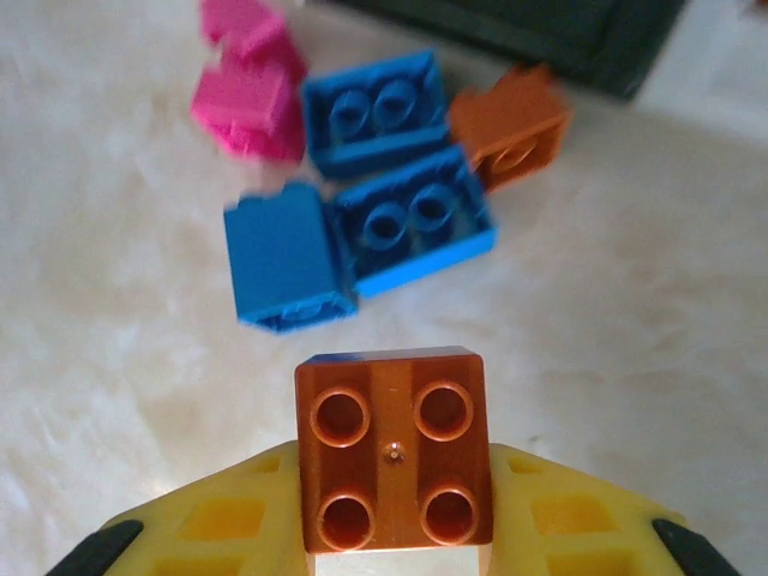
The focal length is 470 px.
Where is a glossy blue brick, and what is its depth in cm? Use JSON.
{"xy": [375, 117], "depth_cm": 16.1}
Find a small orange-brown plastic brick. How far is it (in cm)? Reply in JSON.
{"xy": [396, 462], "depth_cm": 7.5}
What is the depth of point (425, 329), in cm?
16.4
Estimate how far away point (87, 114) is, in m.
0.21
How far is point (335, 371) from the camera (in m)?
0.07
